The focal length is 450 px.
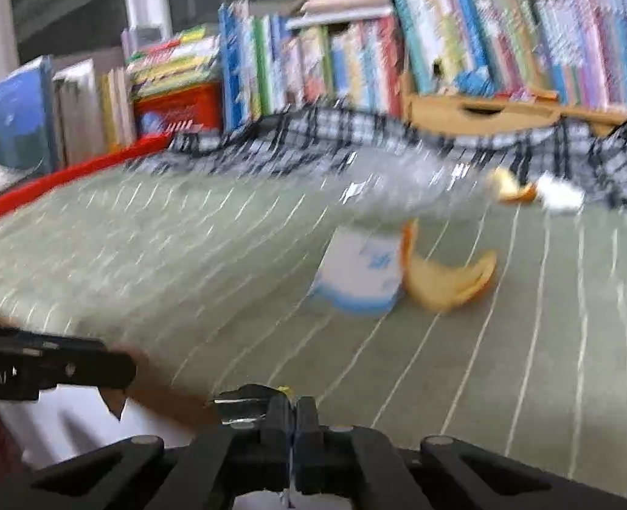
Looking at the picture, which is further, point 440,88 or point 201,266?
point 440,88

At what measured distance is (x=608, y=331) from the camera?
22.9 cm

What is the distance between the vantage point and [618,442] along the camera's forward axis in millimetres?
156

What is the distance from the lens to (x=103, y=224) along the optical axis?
0.50 meters

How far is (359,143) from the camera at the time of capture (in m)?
0.77

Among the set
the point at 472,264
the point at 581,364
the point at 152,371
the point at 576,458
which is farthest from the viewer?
the point at 472,264

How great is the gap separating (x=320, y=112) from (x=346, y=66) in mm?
107

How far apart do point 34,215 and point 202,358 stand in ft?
1.56

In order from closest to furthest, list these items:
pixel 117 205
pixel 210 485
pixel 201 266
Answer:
pixel 210 485 < pixel 201 266 < pixel 117 205

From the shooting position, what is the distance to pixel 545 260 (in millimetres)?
316

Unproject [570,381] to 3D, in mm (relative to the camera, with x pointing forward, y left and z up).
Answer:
(198, -132, -61)

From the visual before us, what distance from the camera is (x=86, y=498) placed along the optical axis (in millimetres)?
57

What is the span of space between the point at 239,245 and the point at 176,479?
33.5 centimetres

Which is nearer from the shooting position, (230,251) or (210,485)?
(210,485)

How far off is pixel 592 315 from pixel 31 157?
0.86m

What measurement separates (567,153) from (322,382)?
580 millimetres

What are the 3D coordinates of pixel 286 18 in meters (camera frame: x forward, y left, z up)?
(0.774, 0.045, 0.447)

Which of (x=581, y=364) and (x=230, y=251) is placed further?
(x=230, y=251)

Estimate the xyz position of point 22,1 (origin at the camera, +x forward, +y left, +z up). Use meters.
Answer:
(0.801, 0.682, 0.635)

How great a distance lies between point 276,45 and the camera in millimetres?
800

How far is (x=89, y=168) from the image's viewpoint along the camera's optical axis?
717mm

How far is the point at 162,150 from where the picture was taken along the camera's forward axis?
84.5 centimetres

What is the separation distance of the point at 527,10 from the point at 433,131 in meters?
0.28
